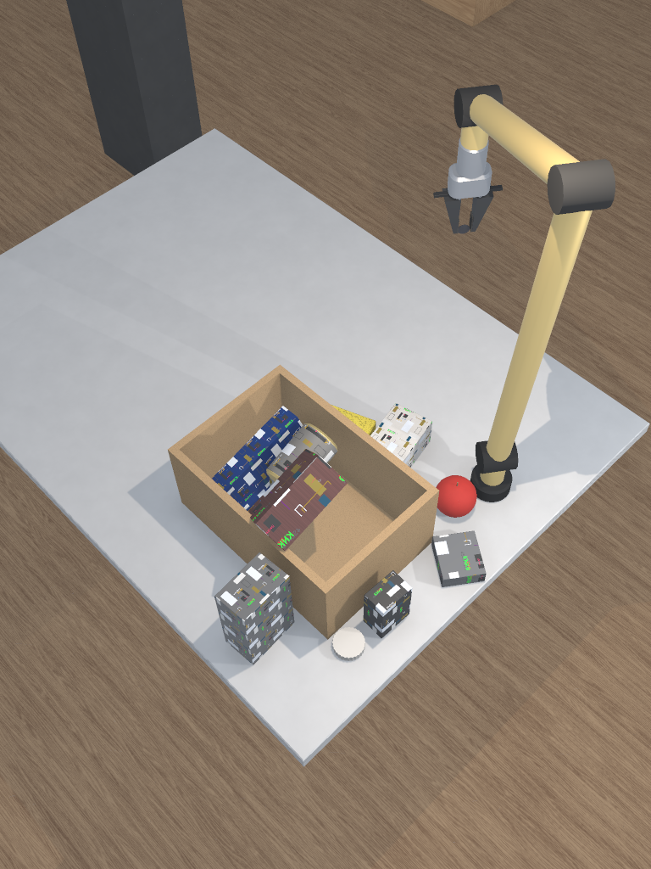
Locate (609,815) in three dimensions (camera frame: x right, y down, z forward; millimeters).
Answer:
(667, 894, 2264)

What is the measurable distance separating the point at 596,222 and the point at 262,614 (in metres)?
2.450

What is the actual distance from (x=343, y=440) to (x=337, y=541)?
0.180m

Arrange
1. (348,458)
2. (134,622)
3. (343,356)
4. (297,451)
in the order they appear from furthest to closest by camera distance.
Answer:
(134,622) → (343,356) → (348,458) → (297,451)

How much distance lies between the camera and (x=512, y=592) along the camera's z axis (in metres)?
2.604

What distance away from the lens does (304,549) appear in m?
1.701

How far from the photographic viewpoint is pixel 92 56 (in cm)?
330.8

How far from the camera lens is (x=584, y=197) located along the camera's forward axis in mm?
1100

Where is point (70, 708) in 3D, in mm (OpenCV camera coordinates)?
(-645, 692, 2443)

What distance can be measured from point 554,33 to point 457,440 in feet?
9.713

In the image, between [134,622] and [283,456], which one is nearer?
[283,456]

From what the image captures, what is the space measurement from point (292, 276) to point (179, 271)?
25.0 centimetres

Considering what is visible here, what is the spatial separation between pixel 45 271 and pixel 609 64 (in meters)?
2.843

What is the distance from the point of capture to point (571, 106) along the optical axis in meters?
3.831

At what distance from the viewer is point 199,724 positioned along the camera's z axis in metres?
2.412

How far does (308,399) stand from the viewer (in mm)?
1695

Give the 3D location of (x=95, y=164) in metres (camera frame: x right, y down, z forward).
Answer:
(-0.879, -1.031, 3.685)

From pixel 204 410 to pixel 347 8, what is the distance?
3.024 meters

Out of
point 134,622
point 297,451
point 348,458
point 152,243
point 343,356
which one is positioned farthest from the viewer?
point 134,622

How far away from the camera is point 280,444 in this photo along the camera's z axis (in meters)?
1.647

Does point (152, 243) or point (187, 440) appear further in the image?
point (152, 243)

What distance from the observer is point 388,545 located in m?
1.546
